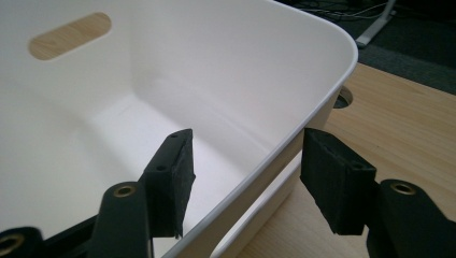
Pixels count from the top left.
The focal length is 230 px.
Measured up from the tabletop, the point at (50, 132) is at 0.023 metres.
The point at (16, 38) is 0.115 metres above the tabletop.
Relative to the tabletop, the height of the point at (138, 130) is 0.000 metres.
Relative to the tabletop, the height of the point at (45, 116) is 0.038 metres.
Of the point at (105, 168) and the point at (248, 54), the point at (248, 54) is higher.
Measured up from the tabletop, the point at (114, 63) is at 0.053 metres.
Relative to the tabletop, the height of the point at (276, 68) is 0.083 metres.
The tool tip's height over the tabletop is 0.129 metres.
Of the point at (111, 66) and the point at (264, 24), the point at (111, 66) is lower.
